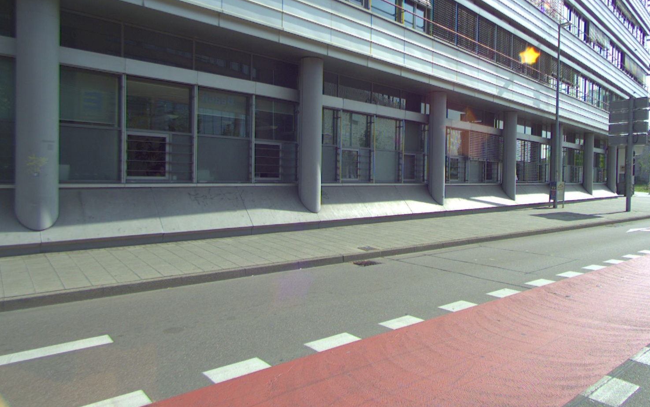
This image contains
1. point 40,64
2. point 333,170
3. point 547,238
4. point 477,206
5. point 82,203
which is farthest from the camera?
point 477,206

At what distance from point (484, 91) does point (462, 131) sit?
6.99 feet

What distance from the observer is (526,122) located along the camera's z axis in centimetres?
2185

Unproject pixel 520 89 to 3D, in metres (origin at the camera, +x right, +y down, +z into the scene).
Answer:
(8.43, -4.73, 18.24)

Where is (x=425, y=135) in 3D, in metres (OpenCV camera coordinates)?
(3.72, -2.44, 15.95)

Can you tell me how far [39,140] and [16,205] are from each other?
3.66 ft

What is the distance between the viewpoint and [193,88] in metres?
9.97

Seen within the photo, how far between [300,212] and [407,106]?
637cm

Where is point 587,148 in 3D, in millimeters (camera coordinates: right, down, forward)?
(17132, -3466, 27562)

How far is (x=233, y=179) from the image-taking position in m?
10.8

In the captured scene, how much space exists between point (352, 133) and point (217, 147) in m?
4.80

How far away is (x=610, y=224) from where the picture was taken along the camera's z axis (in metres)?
15.4

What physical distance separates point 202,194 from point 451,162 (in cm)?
1195

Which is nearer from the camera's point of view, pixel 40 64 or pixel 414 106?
pixel 40 64

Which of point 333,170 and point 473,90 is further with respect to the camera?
point 473,90

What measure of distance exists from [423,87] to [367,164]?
11.6 feet

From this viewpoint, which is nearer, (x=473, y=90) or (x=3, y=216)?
(x=3, y=216)

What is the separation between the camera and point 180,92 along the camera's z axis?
36.0 ft

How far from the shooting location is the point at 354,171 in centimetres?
1381

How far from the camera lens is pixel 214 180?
10.5 metres

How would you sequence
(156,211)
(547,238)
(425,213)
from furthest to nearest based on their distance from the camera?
(425,213) > (547,238) > (156,211)

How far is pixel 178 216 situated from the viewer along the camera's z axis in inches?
363

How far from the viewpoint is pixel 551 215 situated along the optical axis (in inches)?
668
